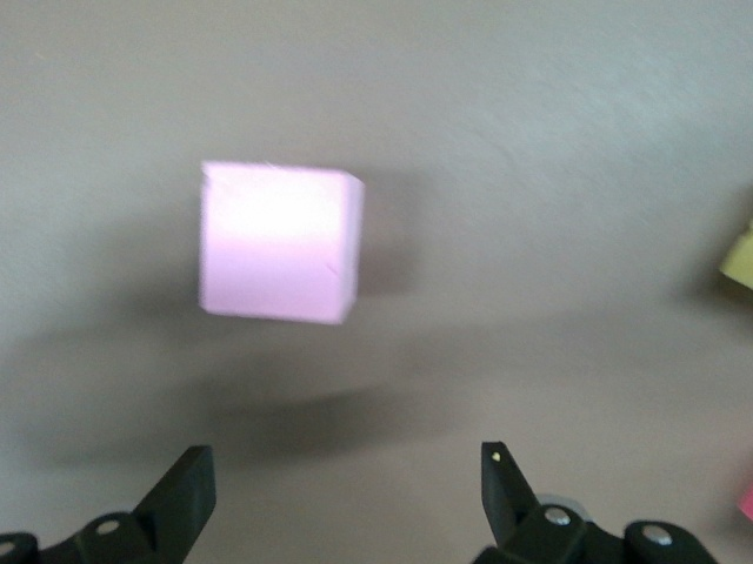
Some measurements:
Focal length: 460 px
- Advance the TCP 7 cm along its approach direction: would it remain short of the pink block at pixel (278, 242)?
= no
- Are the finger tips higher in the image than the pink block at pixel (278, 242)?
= no
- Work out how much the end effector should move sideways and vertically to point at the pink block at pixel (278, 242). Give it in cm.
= left by 3; up by 7
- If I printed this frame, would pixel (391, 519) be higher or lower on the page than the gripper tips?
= lower
